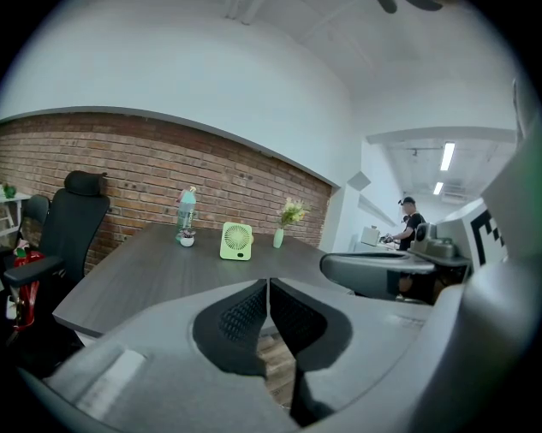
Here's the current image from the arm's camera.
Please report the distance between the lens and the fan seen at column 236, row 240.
55.3 centimetres
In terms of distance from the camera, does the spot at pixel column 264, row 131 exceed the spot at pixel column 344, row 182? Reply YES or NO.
NO
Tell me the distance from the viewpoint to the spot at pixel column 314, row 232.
149.8 centimetres
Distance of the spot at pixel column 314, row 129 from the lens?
108.1 centimetres
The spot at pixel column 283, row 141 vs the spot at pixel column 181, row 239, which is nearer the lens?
the spot at pixel column 181, row 239
